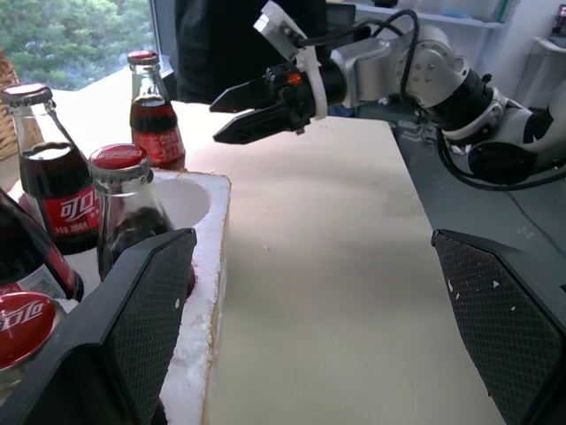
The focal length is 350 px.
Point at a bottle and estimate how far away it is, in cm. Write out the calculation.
Position in the image: (56, 177)
Opposite edges: (32, 83), (74, 253)
Apparent size = sqrt((74 - 32)**2 + (253 - 83)**2) = 175 px
Real size ~ 11.7 cm
Depth = focal length * real size / apparent size = 350 * 11.7 / 175 = 23.4 cm
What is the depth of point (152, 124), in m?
0.337
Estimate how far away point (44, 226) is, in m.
0.242
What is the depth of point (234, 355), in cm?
27.2
